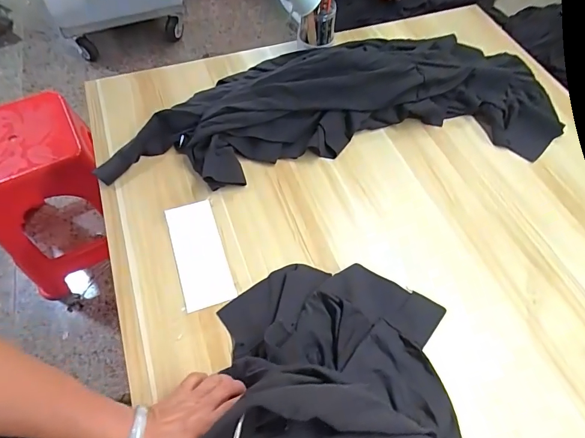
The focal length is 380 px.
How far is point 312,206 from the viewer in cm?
69.2

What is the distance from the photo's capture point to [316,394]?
1.357ft

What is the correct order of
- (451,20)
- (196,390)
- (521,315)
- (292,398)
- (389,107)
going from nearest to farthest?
1. (292,398)
2. (196,390)
3. (521,315)
4. (389,107)
5. (451,20)

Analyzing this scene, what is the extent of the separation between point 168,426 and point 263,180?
411 millimetres

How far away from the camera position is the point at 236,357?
53.3 centimetres

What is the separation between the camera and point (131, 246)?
651mm

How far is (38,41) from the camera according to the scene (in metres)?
1.81

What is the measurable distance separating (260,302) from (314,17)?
23.84 inches

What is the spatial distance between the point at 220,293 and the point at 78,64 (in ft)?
5.73

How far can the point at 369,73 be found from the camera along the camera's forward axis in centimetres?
70.9

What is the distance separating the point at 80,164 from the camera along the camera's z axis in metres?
1.03

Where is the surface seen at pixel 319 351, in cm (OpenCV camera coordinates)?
(3.7, 17.9, 51.7)

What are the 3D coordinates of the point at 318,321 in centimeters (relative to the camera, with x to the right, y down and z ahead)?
(3.7, 14.4, 53.9)

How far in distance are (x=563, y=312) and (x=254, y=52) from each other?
0.77 metres

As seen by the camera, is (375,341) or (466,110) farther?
(466,110)

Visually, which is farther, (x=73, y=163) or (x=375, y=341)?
(x=73, y=163)

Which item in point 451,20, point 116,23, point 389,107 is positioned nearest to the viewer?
point 389,107

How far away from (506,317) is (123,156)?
0.70 meters

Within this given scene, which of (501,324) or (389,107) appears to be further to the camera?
(389,107)

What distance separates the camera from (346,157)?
728 millimetres

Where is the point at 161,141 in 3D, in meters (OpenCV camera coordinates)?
(-0.241, -0.142, 0.703)

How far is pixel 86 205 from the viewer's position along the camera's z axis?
1462mm

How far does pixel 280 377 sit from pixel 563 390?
465mm
